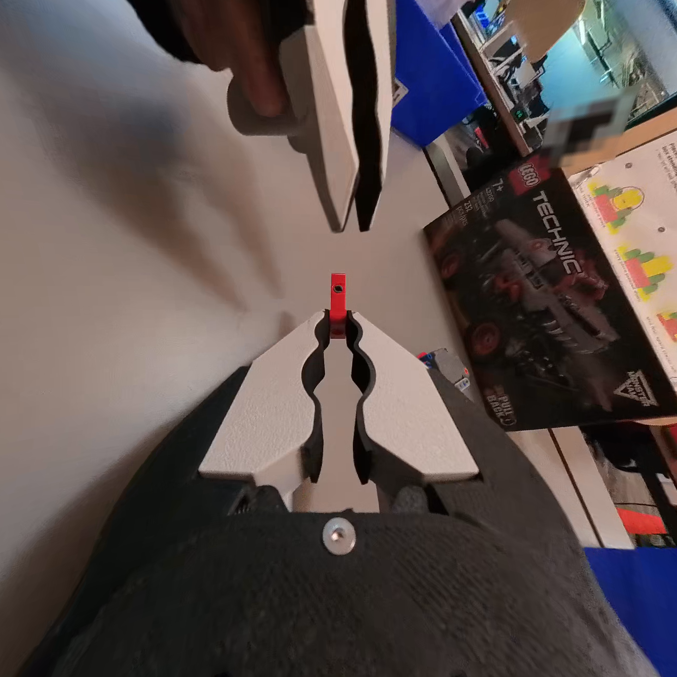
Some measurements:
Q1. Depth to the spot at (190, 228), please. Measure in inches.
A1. ~6.2 in

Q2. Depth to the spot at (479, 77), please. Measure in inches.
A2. ~57.6 in

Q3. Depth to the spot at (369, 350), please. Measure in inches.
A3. ~4.0 in

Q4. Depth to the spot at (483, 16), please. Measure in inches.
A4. ~148.4 in

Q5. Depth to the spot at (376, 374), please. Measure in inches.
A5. ~3.6 in

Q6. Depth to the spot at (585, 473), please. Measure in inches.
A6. ~18.7 in

